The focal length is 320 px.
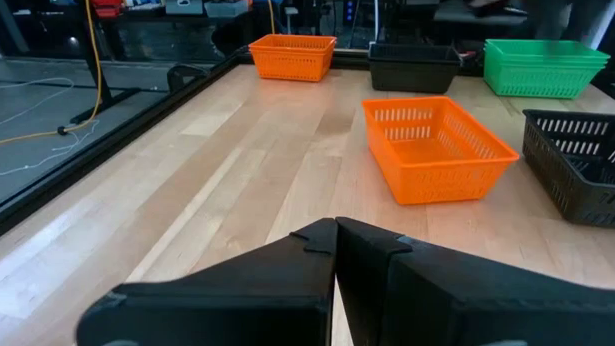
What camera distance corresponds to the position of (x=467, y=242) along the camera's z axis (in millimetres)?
285

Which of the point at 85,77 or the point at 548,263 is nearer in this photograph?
the point at 548,263

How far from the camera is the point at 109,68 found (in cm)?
351.0

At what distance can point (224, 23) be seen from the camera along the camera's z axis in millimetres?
2194

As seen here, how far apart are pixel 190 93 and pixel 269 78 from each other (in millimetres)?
168

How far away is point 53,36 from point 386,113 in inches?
167.38

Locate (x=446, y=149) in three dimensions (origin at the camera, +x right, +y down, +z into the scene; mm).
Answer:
(181, -30, 421)

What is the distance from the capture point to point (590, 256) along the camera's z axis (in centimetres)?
26.9

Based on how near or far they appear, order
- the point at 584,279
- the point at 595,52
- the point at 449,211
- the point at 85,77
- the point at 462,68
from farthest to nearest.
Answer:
the point at 85,77 > the point at 462,68 > the point at 595,52 > the point at 449,211 > the point at 584,279

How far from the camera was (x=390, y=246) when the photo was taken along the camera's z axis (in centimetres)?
6.6

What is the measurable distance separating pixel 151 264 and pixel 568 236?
36.7 cm

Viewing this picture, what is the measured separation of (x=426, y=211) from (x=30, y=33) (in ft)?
14.872

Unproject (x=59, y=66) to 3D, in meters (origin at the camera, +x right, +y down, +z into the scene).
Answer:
(-2.775, -1.191, 3.582)

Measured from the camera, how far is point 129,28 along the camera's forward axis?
3.291m

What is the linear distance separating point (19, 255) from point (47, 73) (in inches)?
163.55

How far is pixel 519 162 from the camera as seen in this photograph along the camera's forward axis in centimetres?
39.4

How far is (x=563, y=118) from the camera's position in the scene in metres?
0.383

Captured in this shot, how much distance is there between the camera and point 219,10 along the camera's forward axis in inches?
84.79

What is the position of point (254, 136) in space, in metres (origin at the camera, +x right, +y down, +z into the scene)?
(-0.076, -0.052, 0.464)

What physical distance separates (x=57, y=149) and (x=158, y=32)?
166.5 centimetres

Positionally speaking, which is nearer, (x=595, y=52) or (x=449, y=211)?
(x=449, y=211)

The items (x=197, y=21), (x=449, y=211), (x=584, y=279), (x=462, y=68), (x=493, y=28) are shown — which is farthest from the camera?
(x=197, y=21)
